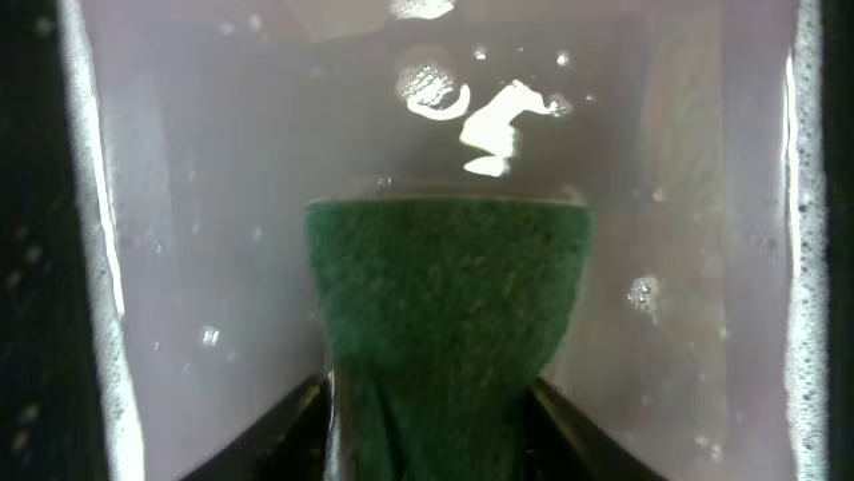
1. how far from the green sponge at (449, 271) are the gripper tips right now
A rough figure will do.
approx. 0.03 m
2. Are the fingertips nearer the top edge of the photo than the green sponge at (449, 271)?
no
